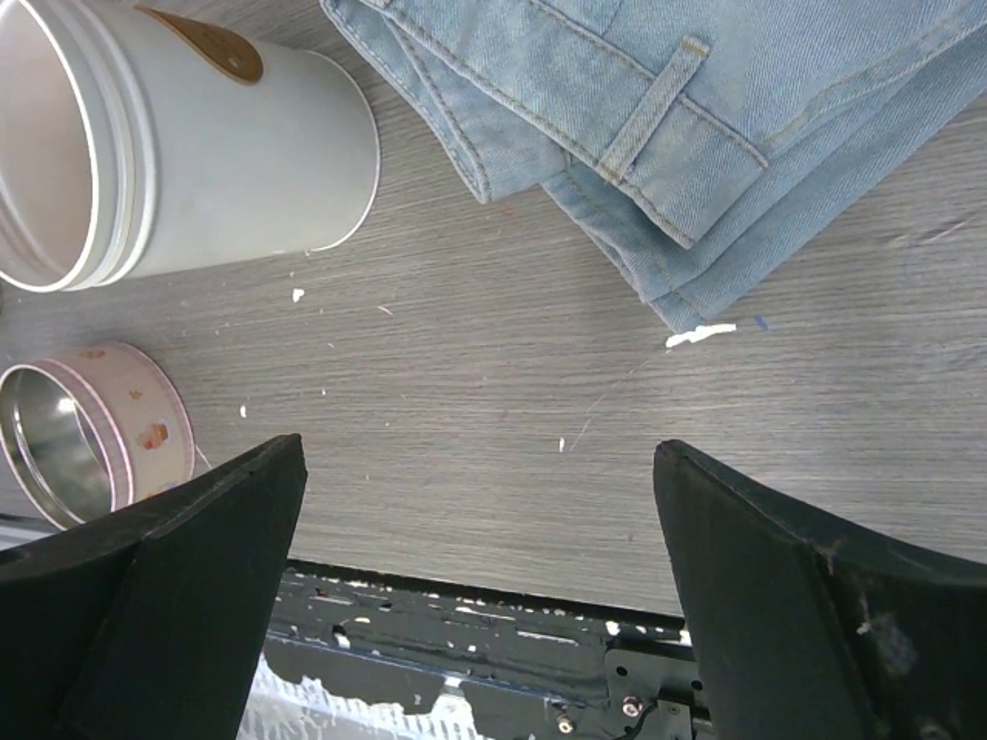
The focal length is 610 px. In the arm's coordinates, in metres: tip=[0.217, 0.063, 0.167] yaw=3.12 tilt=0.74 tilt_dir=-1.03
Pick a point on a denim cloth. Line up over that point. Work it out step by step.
Denim cloth: pixel (700, 131)
Spot straight below the gripper: (628, 335)
Gap right in the picture ≈ 0.030 m
Gap up in the picture ≈ 0.085 m
Picture right, in the arm's axes = (cos(yaw), sin(yaw)) = (cos(3.12), sin(3.12)) = (-1.000, 0.022)
Picture up, in the arm's axes = (-sin(yaw), cos(yaw)) = (-0.022, -1.000)
Move = gap right · picture right + gap up · picture up = 0.030 · (-1.000, 0.022) + 0.085 · (-0.022, -1.000) = (-0.032, -0.084) m
Target = tip + move = (0.217, 0.063) + (-0.032, -0.084) = (0.185, -0.021) m
Length of the move = √((-0.032)² + (-0.084)²) = 0.090 m
Lined up to begin with (within 0.02 m)? 0.090 ≥ 0.02, so no
